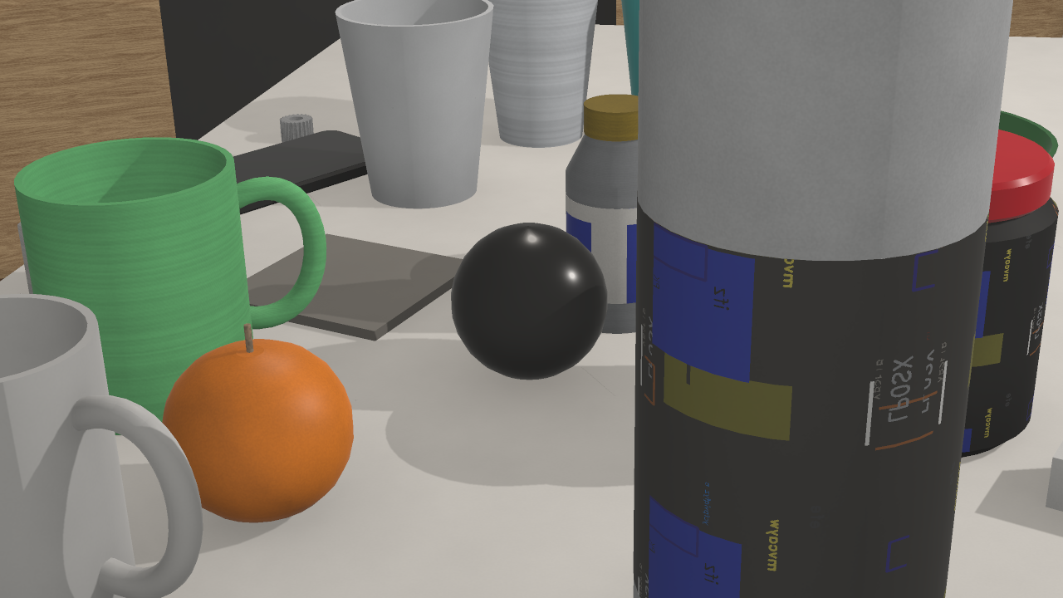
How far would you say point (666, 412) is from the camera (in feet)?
1.204

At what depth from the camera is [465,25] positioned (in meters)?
0.774

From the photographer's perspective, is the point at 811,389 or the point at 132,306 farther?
the point at 132,306

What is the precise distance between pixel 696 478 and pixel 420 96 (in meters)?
0.457

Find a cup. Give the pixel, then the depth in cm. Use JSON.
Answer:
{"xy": [418, 95], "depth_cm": 78.2}

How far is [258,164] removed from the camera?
87.2cm

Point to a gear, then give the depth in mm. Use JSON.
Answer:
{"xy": [296, 126], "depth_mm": 928}

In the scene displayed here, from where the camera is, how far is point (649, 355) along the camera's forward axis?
0.370m

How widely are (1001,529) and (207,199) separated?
32.0cm

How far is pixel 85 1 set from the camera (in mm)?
3043

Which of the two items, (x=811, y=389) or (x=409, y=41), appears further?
(x=409, y=41)

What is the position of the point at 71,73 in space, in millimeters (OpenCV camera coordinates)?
(-988, -484, 3088)

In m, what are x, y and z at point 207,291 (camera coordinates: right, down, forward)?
(-0.129, -0.003, 0.572)

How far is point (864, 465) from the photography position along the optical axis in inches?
13.78

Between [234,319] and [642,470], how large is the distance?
256mm

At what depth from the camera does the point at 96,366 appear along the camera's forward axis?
0.431m

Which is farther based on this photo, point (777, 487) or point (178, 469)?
point (178, 469)

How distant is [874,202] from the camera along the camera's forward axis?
0.322 m

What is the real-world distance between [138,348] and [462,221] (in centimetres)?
26.7
